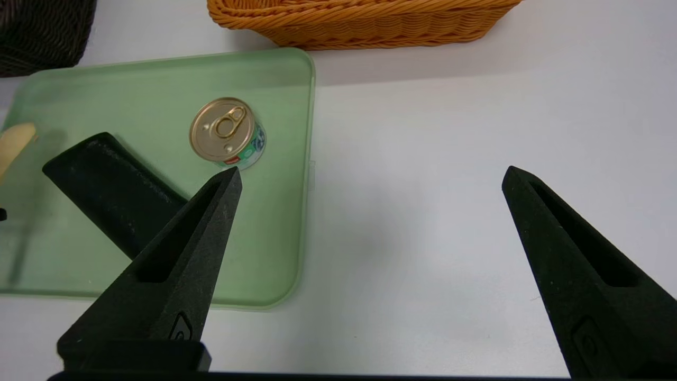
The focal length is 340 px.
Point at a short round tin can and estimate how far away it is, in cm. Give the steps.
Location: (226, 130)
Endpoints: (195, 117), (263, 148)
Size in the image = sqrt((263 - 195)**2 + (148 - 117)**2) = 75 px
Real size ~ 7.2 cm
Depth = focal length * real size / size in the image = 340 * 7.2 / 75 = 32.6 cm
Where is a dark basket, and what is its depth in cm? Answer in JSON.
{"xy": [45, 25], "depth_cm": 37.9}
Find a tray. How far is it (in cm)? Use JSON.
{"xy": [137, 99], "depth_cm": 39.8}
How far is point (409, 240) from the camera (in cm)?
29.8
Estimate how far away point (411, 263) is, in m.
0.292
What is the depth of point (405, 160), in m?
0.321
